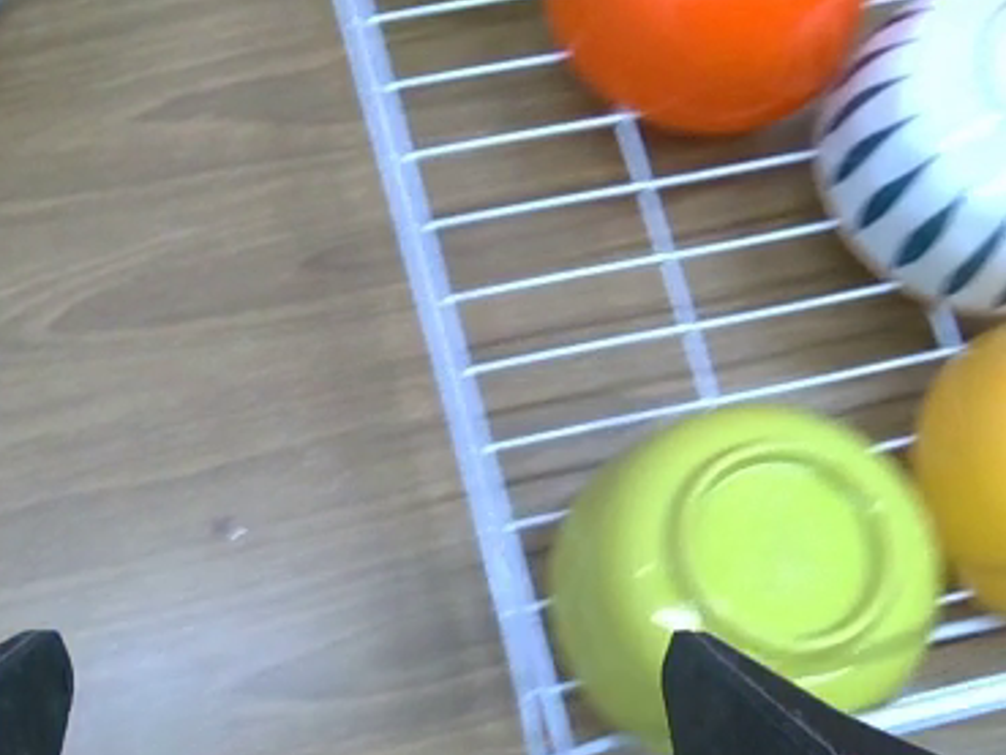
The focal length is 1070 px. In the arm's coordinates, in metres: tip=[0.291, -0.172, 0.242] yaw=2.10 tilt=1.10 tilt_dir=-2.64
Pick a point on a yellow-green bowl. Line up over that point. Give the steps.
Yellow-green bowl: pixel (756, 527)
Spot straight below the gripper: (348, 725)
Error right in the picture ≈ 0.107 m
Error up in the picture ≈ 0.048 m
Picture right, in the arm's axes = (cos(yaw), sin(yaw)) = (cos(2.10), sin(2.10)) = (-0.505, 0.863)
Picture up, in the arm's axes = (-sin(yaw), cos(yaw)) = (-0.863, -0.505)
Move = error right × picture right + error up × picture up = 0.107 × (-0.505, 0.863) + 0.048 × (-0.863, -0.505) = (-0.095, 0.068) m
New position = tip + move = (0.291, -0.172) + (-0.095, 0.068) = (0.196, -0.104) m
Distance to move = √((-0.095)² + 0.068²) = 0.117 m
Already lined up (within 0.02 m)? 0.117 ≥ 0.02, so no
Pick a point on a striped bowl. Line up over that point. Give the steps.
Striped bowl: pixel (1004, 137)
Spot straight below the gripper: (348, 725)
Error right in the picture ≈ 0.189 m
Error up in the picture ≈ 0.165 m
Picture right, in the arm's axes = (cos(yaw), sin(yaw)) = (cos(2.10), sin(2.10)) = (-0.505, 0.863)
Picture up, in the arm's axes = (-sin(yaw), cos(yaw)) = (-0.863, -0.505)
Move = error right × picture right + error up × picture up = 0.189 × (-0.505, 0.863) + 0.165 × (-0.863, -0.505) = (-0.238, 0.080) m
New position = tip + move = (0.291, -0.172) + (-0.238, 0.080) = (0.053, -0.092) m
Distance to move = √((-0.238)² + 0.080²) = 0.251 m
Already lined up (within 0.02 m)? 0.251 ≥ 0.02, so no
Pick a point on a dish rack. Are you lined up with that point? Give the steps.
Dish rack: pixel (560, 361)
Spot straight below the gripper: (348, 725)
Error right in the picture ≈ 0.076 m
Error up in the picture ≈ 0.132 m
Picture right, in the arm's axes = (cos(yaw), sin(yaw)) = (cos(2.10), sin(2.10)) = (-0.505, 0.863)
Picture up, in the arm's axes = (-sin(yaw), cos(yaw)) = (-0.863, -0.505)
Move = error right × picture right + error up × picture up = 0.076 × (-0.505, 0.863) + 0.132 × (-0.863, -0.505) = (-0.152, -0.001) m
New position = tip + move = (0.291, -0.172) + (-0.152, -0.001) = (0.139, -0.173) m
Distance to move = √((-0.152)² + (-0.001)²) = 0.152 m
Lined up (within 0.02 m)? 0.152 ≥ 0.02, so no
